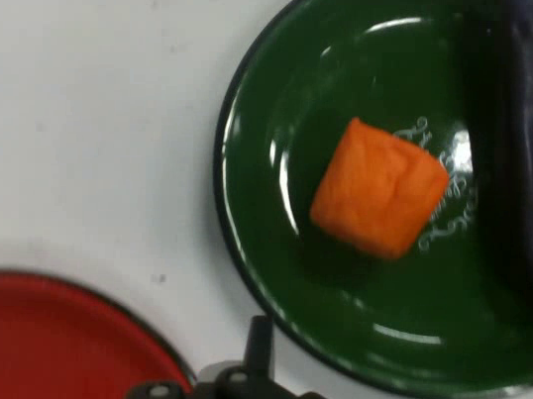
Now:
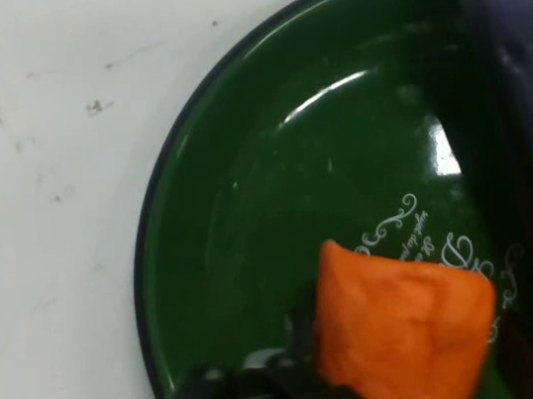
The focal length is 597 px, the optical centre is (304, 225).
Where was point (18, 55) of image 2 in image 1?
out of view
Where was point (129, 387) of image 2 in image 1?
[183, 181]
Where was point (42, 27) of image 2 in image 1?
out of view
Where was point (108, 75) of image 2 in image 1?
out of view
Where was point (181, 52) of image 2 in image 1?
out of view
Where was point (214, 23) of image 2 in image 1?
out of view
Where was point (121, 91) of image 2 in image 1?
out of view
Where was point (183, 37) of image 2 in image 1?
out of view
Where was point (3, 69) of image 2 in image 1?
out of view
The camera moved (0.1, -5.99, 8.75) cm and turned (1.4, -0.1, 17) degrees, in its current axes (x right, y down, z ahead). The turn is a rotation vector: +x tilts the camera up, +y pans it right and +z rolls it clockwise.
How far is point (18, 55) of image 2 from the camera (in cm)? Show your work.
Same point in image 1: out of view, so can't triangulate
Estimated depth ≈ 26.5 cm
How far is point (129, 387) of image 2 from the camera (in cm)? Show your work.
Same point in image 1: (183, 181)
Lens distortion: small
With the camera's turn undone = (183, 181) rotated by (-1.4, 0.1, -17) degrees = (179, 233)
Shift in y = 233 − 387 = -154 px
Pixels from centre = 233 − 225 = 8 px
Depth = (focal length × move down − pixels from centre × move ahead) / shift = (597 × (-5.99) − 8 × 8.75) / (-154) = (-3576.03 − 70) / (-154) = -3646.03 / (-154) = 23.7 cm
